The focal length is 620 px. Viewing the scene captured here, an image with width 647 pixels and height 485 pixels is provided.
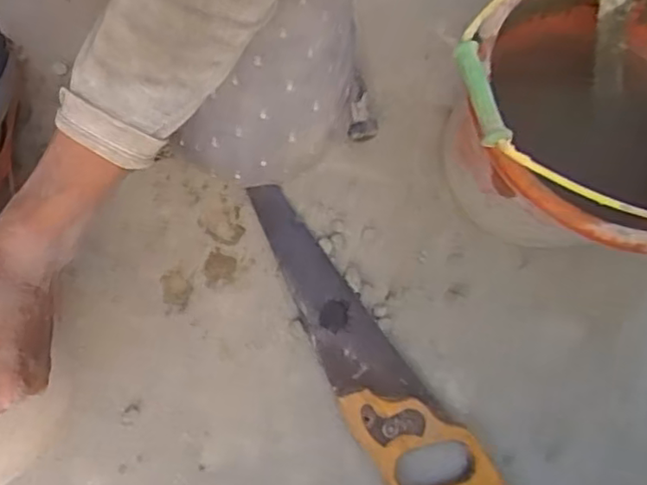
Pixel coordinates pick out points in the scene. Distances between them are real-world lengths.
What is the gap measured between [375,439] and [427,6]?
485 mm

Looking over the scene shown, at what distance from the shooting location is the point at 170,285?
2.012ft

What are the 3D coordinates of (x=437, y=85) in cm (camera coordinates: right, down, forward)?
(11.7, -17.3, 72.1)

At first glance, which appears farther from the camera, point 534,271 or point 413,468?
point 534,271

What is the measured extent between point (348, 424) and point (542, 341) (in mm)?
228

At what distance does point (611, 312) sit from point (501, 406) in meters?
0.155

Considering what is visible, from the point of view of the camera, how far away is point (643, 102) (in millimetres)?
669

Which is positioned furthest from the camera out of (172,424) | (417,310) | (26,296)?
(417,310)

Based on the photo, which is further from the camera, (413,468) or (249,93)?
(413,468)

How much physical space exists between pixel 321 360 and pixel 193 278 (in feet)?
0.496

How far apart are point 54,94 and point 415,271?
42.9 cm

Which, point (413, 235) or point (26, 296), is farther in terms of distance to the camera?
point (413, 235)

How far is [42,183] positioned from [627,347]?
61.9 cm

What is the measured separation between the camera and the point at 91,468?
0.566 metres

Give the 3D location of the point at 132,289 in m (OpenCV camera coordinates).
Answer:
(-0.198, 0.049, 0.612)

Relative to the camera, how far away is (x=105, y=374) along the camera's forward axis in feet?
1.933

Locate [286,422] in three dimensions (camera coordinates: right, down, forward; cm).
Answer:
(-4.0, 17.6, 61.3)

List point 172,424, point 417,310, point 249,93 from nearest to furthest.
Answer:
1. point 249,93
2. point 172,424
3. point 417,310

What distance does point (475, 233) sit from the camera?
2.292 feet

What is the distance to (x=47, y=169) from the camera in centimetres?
30.9

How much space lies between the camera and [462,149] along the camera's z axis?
610mm

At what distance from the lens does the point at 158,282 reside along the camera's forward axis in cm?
61.5

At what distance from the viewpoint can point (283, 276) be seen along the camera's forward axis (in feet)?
2.091
